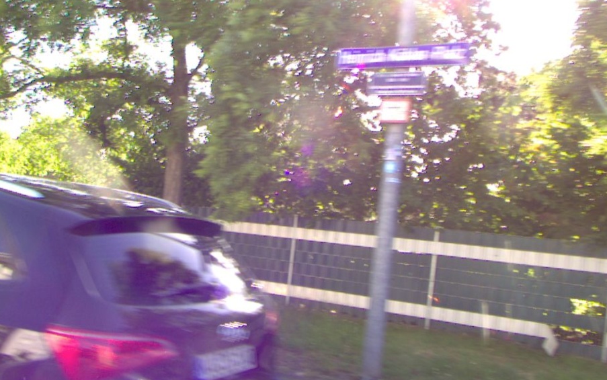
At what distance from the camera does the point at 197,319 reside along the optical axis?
9.02 feet

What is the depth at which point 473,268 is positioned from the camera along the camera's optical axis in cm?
1056

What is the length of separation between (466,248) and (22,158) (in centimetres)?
1031

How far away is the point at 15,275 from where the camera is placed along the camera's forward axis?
8.14 feet

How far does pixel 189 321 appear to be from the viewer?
2.77 m

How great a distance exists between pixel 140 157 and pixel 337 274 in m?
4.91

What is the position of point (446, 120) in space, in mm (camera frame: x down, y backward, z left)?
(-1112, -11558, -2390)

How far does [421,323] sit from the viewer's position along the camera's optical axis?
10751mm

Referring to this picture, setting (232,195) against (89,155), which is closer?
(232,195)

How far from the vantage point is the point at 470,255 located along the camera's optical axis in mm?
10615

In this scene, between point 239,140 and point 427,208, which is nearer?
point 239,140

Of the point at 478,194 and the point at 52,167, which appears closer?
the point at 478,194

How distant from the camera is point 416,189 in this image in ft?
35.4

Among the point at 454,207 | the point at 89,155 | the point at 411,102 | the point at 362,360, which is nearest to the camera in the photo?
the point at 411,102

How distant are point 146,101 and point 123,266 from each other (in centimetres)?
866

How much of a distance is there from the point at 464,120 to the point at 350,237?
2987 mm

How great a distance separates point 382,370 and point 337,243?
19.1 feet

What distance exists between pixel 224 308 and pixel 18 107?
9.26m

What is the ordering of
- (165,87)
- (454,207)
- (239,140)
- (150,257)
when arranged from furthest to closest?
(454,207)
(165,87)
(239,140)
(150,257)

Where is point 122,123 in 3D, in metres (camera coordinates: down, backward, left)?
(-1.00, -10.26, 2.82)

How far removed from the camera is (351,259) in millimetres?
11419

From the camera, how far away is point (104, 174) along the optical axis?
14.9 metres

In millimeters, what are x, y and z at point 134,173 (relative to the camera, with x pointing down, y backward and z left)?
(-329, -13619, 3510)
